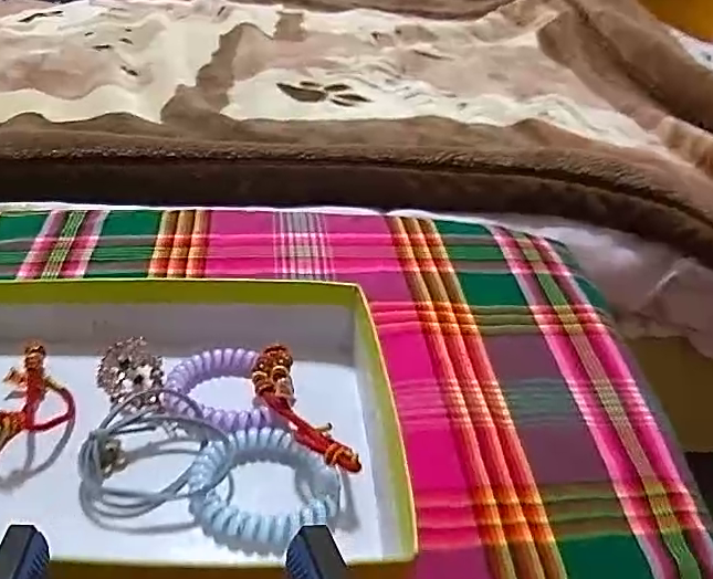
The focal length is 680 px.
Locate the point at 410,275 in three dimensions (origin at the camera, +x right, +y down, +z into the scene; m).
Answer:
(0.031, -0.008, 0.381)

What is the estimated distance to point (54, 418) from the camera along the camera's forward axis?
0.842 feet

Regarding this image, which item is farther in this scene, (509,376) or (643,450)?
(509,376)

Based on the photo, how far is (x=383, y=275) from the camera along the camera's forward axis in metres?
0.38

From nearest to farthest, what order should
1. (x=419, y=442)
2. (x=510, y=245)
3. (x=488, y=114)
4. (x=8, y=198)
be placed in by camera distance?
1. (x=419, y=442)
2. (x=510, y=245)
3. (x=8, y=198)
4. (x=488, y=114)

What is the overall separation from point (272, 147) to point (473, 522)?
1.308 ft

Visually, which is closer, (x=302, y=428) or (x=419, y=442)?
(x=302, y=428)

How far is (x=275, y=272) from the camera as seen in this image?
375 mm

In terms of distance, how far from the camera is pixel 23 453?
23.6 cm

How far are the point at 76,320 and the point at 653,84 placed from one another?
1.14 metres

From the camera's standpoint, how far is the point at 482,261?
0.41 metres

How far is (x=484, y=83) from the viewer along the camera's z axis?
1.12 m

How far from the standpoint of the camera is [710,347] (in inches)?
24.86

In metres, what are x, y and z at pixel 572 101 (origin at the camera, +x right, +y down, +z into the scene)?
(0.366, -0.308, 1.055)

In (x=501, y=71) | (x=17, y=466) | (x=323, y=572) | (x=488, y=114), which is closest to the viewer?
(x=323, y=572)

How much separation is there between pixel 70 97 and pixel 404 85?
0.50 metres

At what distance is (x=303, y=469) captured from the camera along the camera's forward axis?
0.25 m

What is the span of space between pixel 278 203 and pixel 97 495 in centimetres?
35.6

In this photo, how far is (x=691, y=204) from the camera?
59.5 cm

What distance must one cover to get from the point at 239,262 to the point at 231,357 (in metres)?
0.10

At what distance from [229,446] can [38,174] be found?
39.3 cm

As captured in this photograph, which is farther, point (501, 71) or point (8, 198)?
point (501, 71)

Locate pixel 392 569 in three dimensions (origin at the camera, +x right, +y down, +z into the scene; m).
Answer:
(0.013, 0.079, 0.185)
